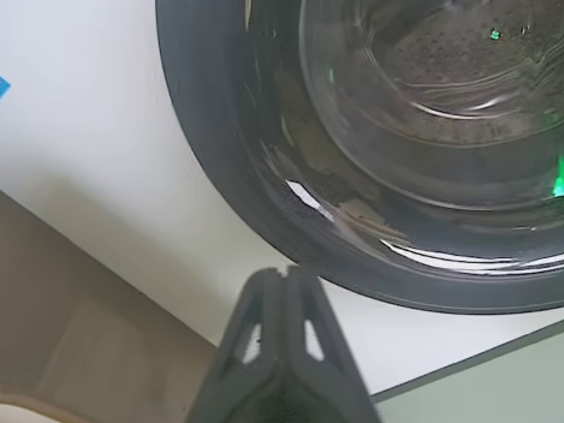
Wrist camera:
What's the as-the-crow-flies distance from the spot at (200, 173) to the spot at (49, 299)?
A) 0.731 m
B) 0.115 m
C) 0.395 m
D) 0.214 m
D
What's the as-the-crow-flies distance from the spot at (101, 272) to the spot at (219, 240)?
A) 0.308 m
B) 0.163 m
B
What's the as-the-crow-flies distance from the spot at (478, 379) to the spot at (220, 127)?
A) 0.458 m
B) 0.249 m
C) 1.550 m
D) 0.843 m
A
Check: the spot at (49, 299) nearer than 0.2 m to camera?
A) No
B) Yes
A
